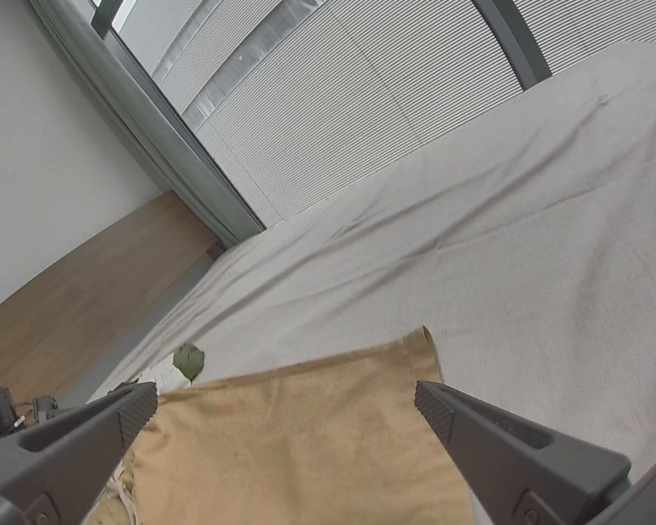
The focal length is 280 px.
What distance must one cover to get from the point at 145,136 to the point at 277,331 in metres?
1.288

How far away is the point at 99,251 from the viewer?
0.926 m

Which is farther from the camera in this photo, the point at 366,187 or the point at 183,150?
the point at 183,150

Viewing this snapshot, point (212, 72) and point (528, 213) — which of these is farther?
point (212, 72)

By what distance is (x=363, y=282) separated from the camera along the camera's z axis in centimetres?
42.5

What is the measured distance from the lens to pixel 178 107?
119.9cm

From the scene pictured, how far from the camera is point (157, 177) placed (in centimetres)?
129.5

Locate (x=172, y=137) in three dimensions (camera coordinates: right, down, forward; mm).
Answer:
(-741, -606, 1121)

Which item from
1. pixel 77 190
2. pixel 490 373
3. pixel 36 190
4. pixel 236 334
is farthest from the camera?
pixel 77 190

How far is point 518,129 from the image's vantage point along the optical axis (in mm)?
509

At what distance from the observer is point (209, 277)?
1149 mm

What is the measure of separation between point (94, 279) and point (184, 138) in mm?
827

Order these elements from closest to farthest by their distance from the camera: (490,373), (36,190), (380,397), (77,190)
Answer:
(490,373) → (380,397) → (36,190) → (77,190)

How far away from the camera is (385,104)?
99.8 cm

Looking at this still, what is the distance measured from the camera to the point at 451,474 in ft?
0.510

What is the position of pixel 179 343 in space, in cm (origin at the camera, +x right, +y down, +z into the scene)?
(-39.7, 22.7, 67.0)

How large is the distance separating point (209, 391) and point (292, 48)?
3.989ft

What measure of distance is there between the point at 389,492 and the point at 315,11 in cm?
132.3

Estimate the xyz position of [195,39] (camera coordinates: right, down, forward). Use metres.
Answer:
(-0.595, -1.064, 0.973)

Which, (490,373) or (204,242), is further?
(204,242)

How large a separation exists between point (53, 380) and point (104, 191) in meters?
0.914

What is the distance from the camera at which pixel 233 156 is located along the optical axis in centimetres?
128.4

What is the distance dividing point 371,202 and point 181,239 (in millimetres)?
1023
